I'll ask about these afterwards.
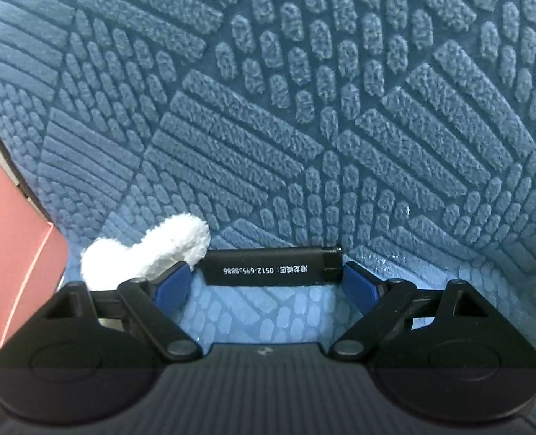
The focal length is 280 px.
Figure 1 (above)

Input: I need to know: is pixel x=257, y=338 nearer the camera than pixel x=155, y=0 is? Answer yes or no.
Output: no
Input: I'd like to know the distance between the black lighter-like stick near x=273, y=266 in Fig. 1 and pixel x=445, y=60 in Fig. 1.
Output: 5.0 in
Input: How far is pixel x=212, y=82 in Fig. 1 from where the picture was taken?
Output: 3.9 in
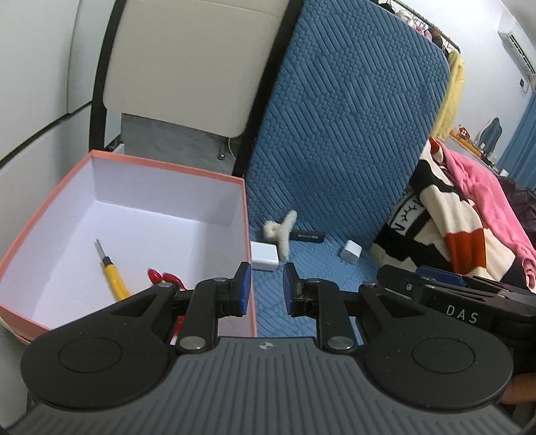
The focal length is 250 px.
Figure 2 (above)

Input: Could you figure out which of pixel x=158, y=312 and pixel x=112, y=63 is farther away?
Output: pixel x=112, y=63
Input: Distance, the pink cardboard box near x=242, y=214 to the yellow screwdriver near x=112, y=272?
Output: 9.0 in
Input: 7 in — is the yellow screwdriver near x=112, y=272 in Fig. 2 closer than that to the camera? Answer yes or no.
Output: no
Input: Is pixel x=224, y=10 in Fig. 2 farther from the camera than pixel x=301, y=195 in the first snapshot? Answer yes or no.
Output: yes
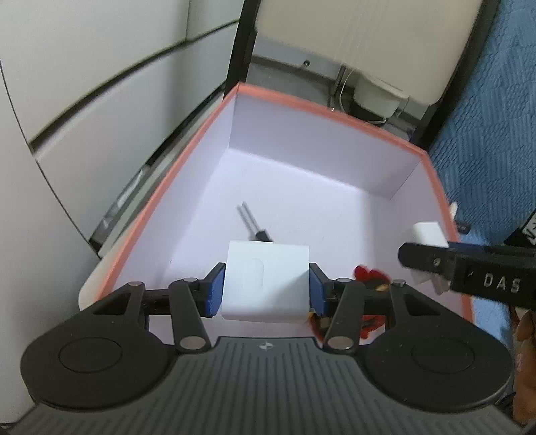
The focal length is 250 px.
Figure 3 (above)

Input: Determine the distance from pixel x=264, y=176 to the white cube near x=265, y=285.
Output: 10.6 in
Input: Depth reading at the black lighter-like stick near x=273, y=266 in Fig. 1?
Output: 5.9 in
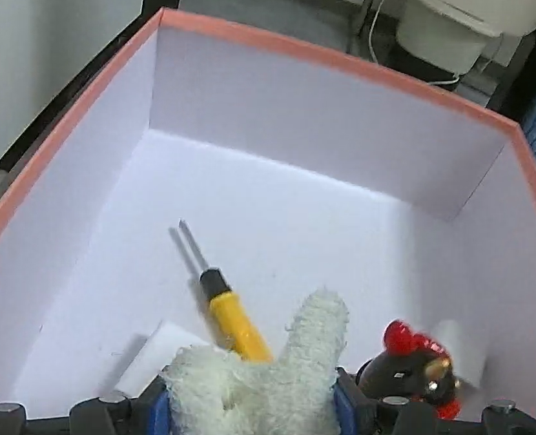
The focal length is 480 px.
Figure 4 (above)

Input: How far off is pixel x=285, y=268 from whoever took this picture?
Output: 14.2 in
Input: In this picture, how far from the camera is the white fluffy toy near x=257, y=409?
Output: 4.9 in
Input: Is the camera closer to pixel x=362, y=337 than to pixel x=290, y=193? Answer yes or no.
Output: yes
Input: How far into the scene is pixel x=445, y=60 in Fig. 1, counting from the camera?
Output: 2.9 in
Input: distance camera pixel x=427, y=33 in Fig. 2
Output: 42.6 in
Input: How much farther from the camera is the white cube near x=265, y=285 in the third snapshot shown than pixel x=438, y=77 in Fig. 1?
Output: 2.1 in
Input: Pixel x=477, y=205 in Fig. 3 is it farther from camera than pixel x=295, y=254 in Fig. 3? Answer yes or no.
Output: yes
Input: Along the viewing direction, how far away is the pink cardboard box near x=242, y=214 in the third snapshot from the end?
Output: 15.4 in
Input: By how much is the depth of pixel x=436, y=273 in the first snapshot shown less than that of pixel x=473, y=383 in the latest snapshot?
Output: 6.0 in
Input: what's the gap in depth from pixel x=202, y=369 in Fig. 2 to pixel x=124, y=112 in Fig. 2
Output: 14.2 in
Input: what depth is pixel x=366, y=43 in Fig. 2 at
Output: 14.0 in
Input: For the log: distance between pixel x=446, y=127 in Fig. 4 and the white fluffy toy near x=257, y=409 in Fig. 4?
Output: 12.9 in
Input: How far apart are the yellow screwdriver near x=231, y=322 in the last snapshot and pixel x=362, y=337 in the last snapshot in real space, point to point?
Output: 4.0 in
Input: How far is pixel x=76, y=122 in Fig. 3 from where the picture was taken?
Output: 9.4 in
